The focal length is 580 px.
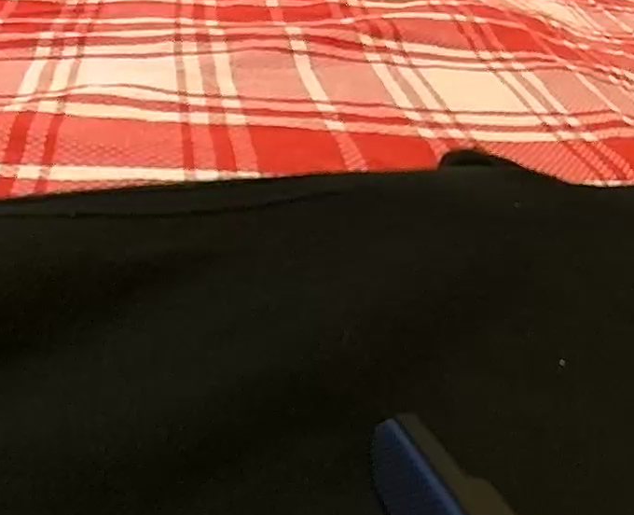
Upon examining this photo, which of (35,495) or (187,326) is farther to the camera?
(187,326)

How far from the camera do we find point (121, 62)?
0.777 feet

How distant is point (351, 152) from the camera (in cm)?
20.6

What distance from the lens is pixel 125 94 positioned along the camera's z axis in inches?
8.34

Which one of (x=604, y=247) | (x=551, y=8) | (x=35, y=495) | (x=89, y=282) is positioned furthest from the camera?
(x=551, y=8)

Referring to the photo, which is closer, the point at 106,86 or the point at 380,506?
the point at 380,506

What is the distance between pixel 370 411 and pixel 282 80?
0.168 metres

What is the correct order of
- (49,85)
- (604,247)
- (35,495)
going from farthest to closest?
(49,85), (604,247), (35,495)

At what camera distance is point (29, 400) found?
0.309 feet

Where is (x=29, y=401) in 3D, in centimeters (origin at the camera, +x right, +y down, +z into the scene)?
(-5.2, 2.8, 9.4)

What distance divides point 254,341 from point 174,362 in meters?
0.017

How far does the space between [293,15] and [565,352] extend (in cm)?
25.0

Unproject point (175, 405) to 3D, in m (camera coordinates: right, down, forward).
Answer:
(-0.025, 0.028, 0.102)

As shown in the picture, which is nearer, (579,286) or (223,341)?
(223,341)

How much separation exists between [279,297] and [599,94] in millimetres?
252

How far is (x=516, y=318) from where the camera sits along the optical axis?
0.138 m

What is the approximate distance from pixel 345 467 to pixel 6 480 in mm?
65

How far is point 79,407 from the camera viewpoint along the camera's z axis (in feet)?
0.315

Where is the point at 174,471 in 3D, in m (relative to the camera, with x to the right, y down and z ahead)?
(-0.024, 0.039, 0.096)

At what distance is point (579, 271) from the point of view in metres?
0.151

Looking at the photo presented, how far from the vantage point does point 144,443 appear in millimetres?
96

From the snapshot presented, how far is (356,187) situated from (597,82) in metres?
0.233

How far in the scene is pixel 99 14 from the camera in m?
0.285
